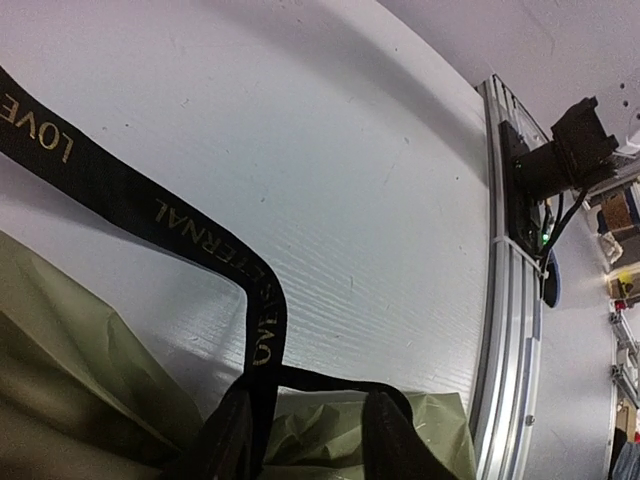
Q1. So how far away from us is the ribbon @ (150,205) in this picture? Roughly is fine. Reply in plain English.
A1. The camera is separated from the ribbon @ (150,205) by 141 millimetres.

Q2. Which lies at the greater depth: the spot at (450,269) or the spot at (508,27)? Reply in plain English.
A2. Comparing the spot at (508,27) and the spot at (450,269), the more distant object is the spot at (508,27).

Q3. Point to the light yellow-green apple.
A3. I can't tell, because I don't see any light yellow-green apple.

